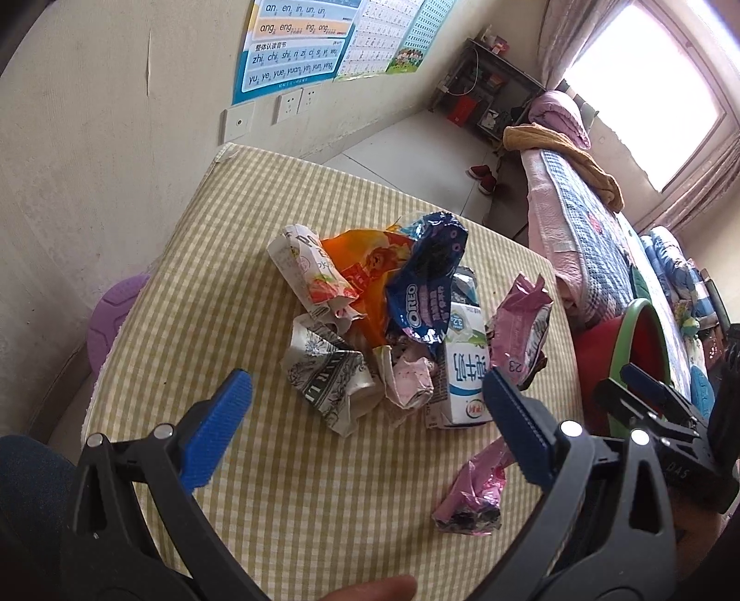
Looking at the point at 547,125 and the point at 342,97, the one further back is the point at 547,125.
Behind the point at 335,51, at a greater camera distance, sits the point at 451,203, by 0.670 meters.
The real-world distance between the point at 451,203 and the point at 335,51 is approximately 0.859 meters.
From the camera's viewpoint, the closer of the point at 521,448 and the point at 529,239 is the point at 521,448.
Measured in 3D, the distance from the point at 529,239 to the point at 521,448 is 0.699 meters.
